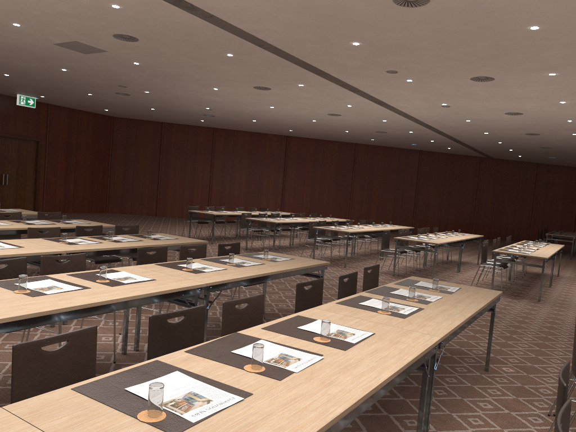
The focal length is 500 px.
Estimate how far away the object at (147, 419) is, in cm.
182.0
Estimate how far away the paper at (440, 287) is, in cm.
506.2
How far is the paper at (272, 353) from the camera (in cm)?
259.3
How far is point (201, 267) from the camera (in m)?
5.01
